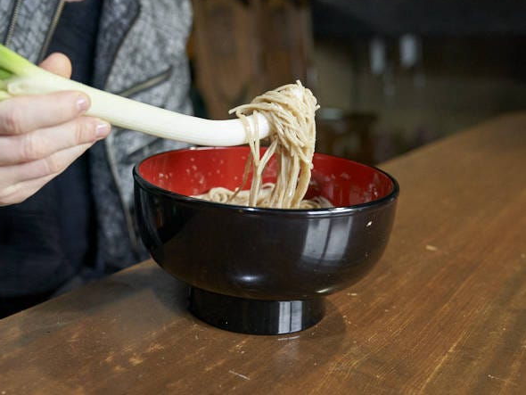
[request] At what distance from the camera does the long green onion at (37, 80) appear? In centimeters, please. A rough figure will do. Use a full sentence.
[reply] The long green onion at (37, 80) sits 60 cm from the camera.
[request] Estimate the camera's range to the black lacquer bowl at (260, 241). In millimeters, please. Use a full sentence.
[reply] Measured from the camera, the black lacquer bowl at (260, 241) is 627 mm away.
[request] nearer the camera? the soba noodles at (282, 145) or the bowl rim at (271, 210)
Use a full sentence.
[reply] Of the soba noodles at (282, 145) and the bowl rim at (271, 210), nearest the camera position is the bowl rim.
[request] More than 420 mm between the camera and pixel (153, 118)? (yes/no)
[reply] Yes
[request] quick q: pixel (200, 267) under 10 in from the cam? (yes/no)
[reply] No
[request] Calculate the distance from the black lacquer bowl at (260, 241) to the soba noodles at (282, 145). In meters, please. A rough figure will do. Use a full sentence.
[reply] The estimated distance from the soba noodles at (282, 145) to the black lacquer bowl at (260, 241) is 0.14 m.
